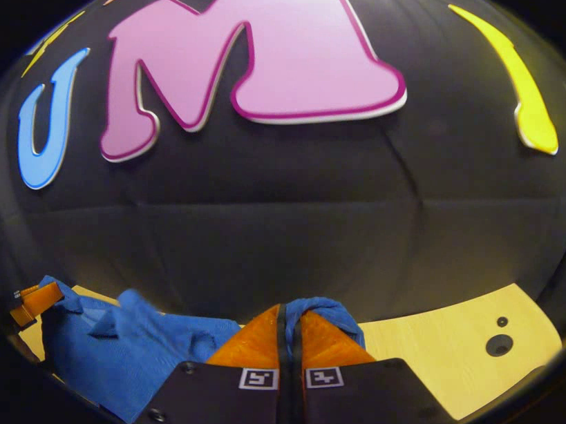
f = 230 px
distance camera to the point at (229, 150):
7.5 in.
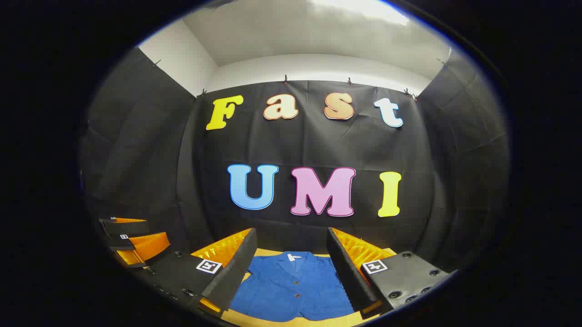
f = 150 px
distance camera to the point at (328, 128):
33.2 in.
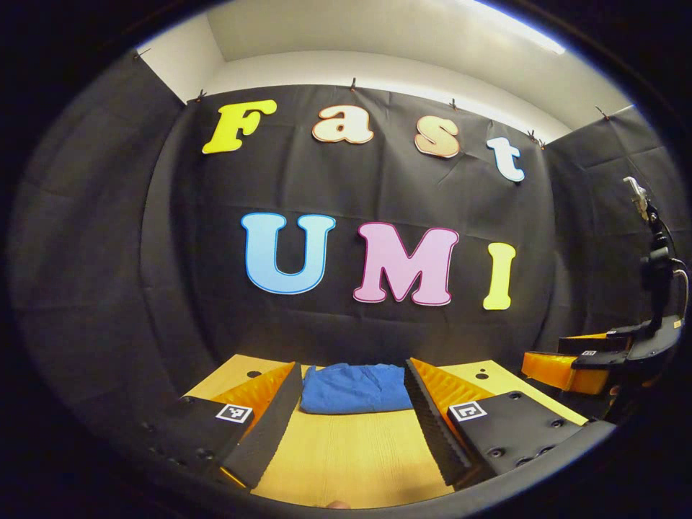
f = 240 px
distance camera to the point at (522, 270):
31.5 in.
